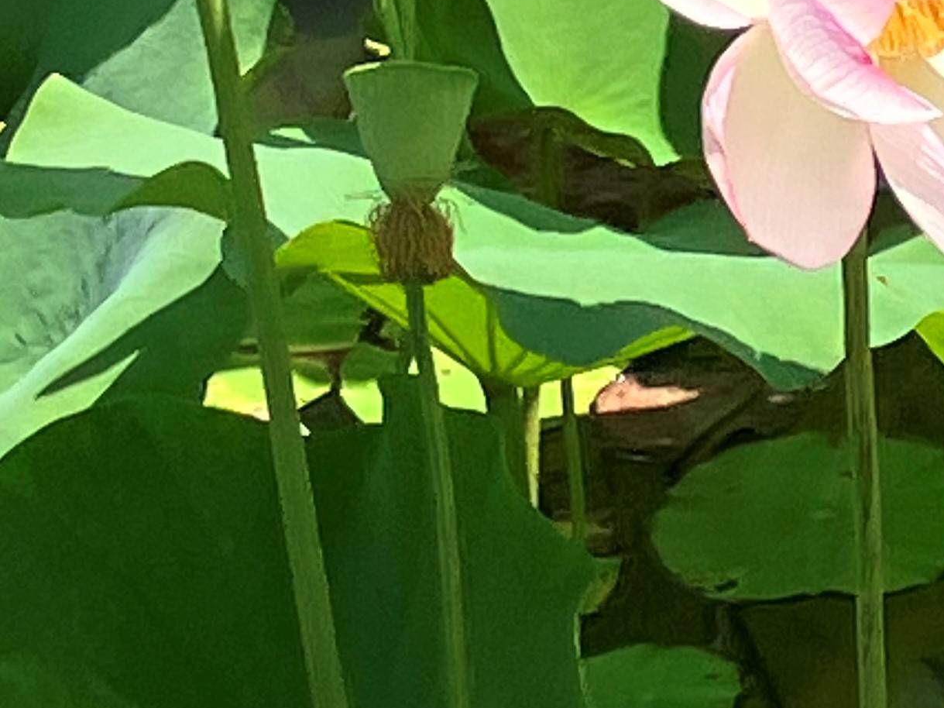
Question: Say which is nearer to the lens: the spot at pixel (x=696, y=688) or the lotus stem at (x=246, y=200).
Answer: lotus stem at (x=246, y=200)

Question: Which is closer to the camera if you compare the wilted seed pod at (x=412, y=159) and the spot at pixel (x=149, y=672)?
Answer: wilted seed pod at (x=412, y=159)

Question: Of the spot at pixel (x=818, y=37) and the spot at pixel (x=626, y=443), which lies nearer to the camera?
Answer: spot at pixel (x=818, y=37)

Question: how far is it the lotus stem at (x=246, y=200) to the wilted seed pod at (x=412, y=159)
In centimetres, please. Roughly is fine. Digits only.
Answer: 6

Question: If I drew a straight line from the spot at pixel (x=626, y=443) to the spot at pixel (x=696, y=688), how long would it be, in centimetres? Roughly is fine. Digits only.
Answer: 32

